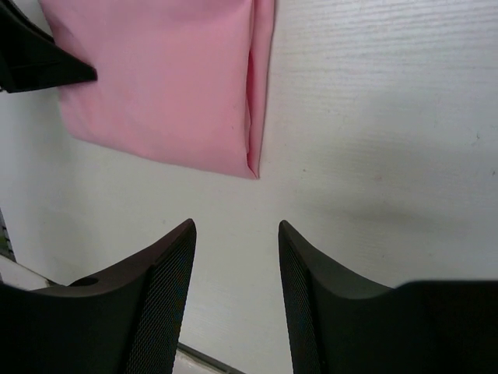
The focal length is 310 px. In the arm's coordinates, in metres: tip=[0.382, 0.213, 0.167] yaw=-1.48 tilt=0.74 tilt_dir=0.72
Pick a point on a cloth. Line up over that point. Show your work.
Cloth: at (177, 97)
Where the gripper would land: (322, 165)
Gap right in the image ≈ -0.144 m
Gap up in the image ≈ 0.056 m
Image right, in the arm's axes = (cos(yaw), sin(yaw)) = (cos(-1.48), sin(-1.48)) = (0.091, -0.996)
Image up, in the arm's axes = (-sin(yaw), cos(yaw)) = (0.996, 0.091)
Move = gap right × image right + gap up × image up = -0.144 × (0.091, -0.996) + 0.056 × (0.996, 0.091) = (0.043, 0.149) m
Goal = tip + move = (0.382, 0.213) + (0.043, 0.149) = (0.425, 0.362) m
Length of the move = √(0.043² + 0.149²) = 0.155 m
Lined up to begin with (within 0.02 m)? 0.155 ≥ 0.02, so no
